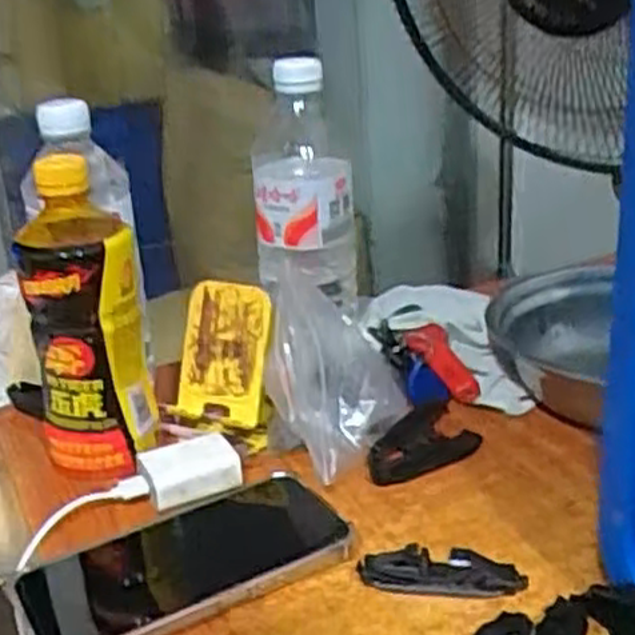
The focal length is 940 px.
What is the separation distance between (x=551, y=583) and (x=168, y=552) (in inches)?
11.14

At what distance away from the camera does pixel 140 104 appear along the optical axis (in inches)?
70.95

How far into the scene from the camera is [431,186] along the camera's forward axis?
67.40 inches

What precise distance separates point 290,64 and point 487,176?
820 mm

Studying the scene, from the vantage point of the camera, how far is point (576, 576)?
46.6 cm

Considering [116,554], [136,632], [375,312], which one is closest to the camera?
[136,632]

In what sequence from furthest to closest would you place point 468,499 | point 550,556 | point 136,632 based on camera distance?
point 468,499, point 550,556, point 136,632

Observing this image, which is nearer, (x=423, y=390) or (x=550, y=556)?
(x=550, y=556)

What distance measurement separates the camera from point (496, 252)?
1.521m

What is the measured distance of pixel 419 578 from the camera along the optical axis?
0.457m

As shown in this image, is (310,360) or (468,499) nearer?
(468,499)

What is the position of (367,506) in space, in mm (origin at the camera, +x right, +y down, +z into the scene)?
(29, 108, 534)

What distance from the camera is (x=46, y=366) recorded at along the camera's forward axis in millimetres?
549

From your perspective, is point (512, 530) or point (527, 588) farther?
point (512, 530)

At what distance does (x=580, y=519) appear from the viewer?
0.507 metres

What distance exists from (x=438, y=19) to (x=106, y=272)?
0.744 meters

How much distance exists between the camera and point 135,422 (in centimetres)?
57.2

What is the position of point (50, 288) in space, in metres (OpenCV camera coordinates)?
(-0.150, -0.016, 0.524)

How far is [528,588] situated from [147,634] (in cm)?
18.4

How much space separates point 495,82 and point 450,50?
112mm

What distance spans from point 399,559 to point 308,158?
28.0cm

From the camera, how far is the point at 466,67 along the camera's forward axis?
130.2 centimetres

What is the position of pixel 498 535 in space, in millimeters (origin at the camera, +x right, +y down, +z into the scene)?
(98, 118, 505)
